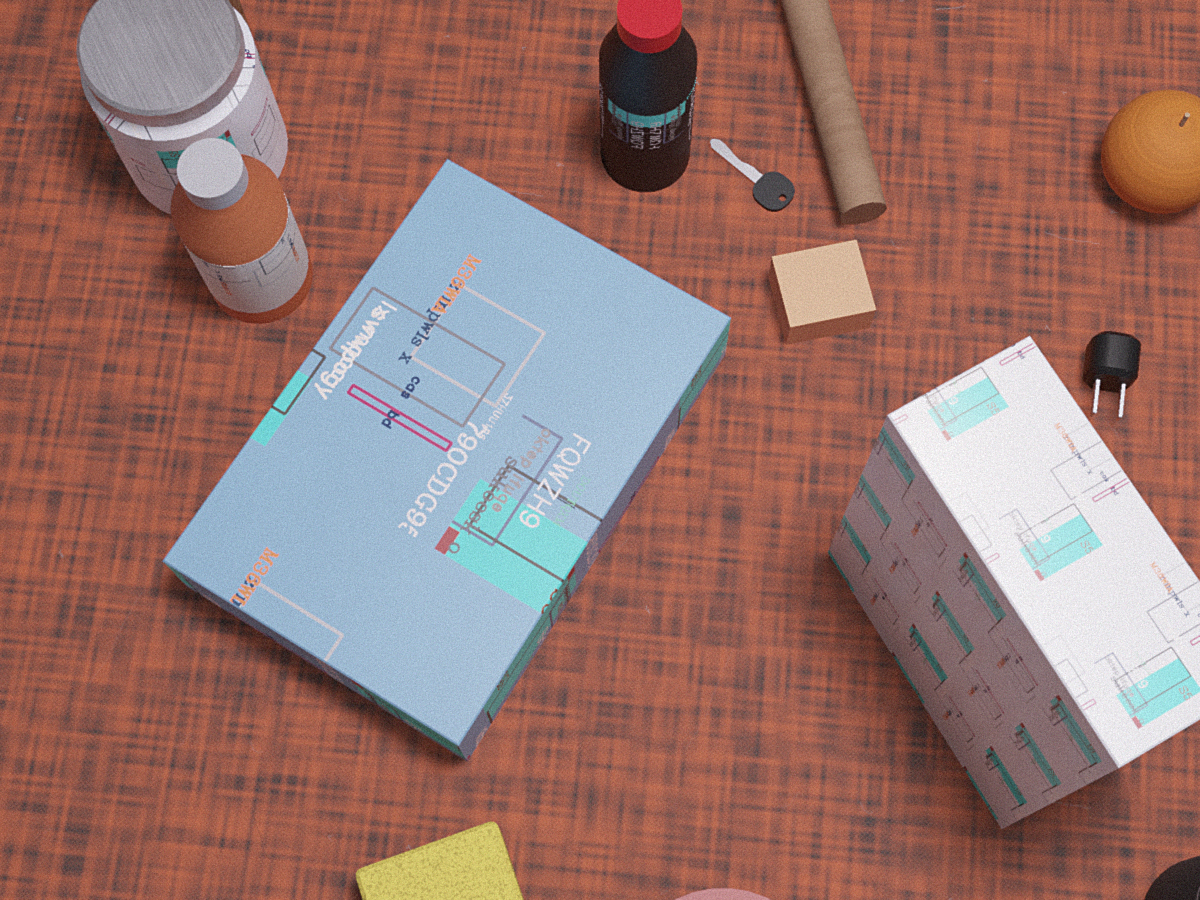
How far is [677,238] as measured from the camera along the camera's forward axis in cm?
93.9

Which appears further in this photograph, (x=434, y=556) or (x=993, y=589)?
(x=434, y=556)

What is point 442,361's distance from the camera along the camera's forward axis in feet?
2.835

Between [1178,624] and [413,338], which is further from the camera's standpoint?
[413,338]

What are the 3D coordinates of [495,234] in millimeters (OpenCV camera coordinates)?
(-52, -106, 884)

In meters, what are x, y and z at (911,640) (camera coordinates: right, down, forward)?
(0.143, 0.087, 0.822)

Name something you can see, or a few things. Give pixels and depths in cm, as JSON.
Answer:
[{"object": "plug", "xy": [1111, 365], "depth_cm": 88.5}, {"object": "key", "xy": [763, 184], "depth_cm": 94.5}]

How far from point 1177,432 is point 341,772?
0.447 meters

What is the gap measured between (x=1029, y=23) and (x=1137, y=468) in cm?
25.6

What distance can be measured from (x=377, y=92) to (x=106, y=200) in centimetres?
15.5

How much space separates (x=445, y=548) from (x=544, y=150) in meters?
0.242

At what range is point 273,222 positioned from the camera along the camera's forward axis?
2.780ft

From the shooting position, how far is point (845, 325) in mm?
911

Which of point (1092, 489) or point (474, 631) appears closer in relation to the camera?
point (1092, 489)

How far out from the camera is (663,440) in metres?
0.882

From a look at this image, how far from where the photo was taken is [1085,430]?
0.684 meters

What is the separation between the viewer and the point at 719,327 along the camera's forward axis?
86.8cm

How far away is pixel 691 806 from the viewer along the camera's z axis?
2.785ft
